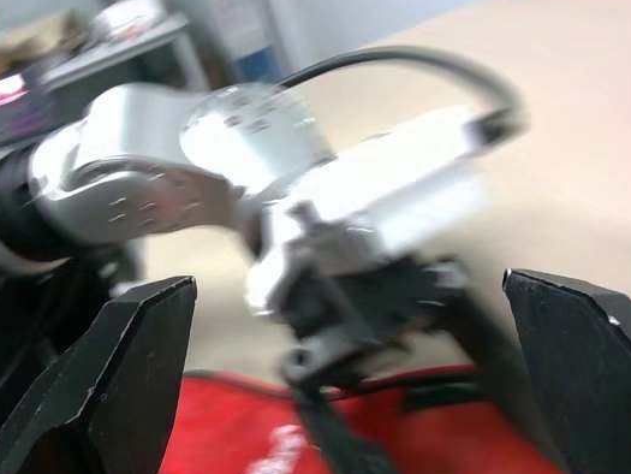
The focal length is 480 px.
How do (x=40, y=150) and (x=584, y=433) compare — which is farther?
(x=40, y=150)

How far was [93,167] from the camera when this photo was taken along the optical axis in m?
0.191

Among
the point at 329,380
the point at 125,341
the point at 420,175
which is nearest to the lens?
the point at 125,341

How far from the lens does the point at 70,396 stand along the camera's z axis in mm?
59

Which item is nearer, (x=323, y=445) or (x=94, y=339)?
(x=94, y=339)

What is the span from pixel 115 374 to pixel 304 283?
0.105 m

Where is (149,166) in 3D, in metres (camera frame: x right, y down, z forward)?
(-0.067, -0.028, 0.190)

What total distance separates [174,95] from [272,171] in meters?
0.068

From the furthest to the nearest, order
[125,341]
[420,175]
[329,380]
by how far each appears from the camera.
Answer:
[329,380] → [420,175] → [125,341]

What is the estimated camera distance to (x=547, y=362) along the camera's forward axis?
8.9cm

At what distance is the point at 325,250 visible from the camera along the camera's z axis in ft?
0.455

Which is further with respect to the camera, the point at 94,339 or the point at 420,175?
the point at 420,175

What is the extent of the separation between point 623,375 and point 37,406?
80 millimetres

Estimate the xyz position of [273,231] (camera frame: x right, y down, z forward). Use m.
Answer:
(-0.014, -0.002, 0.162)

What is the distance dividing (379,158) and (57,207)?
6.04 inches

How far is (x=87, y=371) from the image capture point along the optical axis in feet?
0.205

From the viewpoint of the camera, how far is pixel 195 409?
0.738 feet

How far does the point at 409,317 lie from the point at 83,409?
109mm

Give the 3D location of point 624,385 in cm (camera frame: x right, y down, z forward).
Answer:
(4.4, 2.1, 6.9)

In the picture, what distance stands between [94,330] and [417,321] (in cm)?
10.6

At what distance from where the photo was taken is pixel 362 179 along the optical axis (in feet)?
0.388

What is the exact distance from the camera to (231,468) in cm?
19.8

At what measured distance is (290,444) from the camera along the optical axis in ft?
0.649
